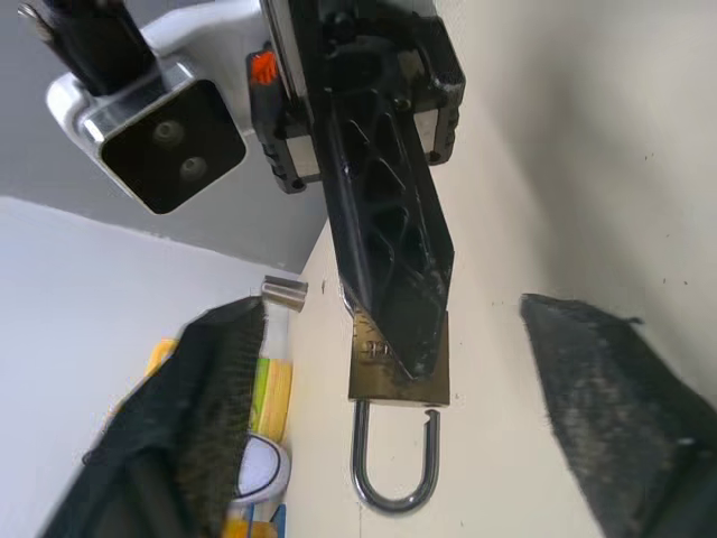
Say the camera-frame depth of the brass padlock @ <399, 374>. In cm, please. 10.5 cm
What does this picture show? A robot's wrist camera looks over a pale tabletop where a brass-coloured padlock lies under a black, ribbed robot finger, with blurry dark gripper fingers on either side and some colourful items in the background.
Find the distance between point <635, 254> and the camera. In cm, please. 15.5 cm
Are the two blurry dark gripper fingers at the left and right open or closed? Open
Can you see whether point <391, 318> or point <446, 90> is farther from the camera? point <446, 90>
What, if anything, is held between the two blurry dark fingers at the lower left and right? Nothing
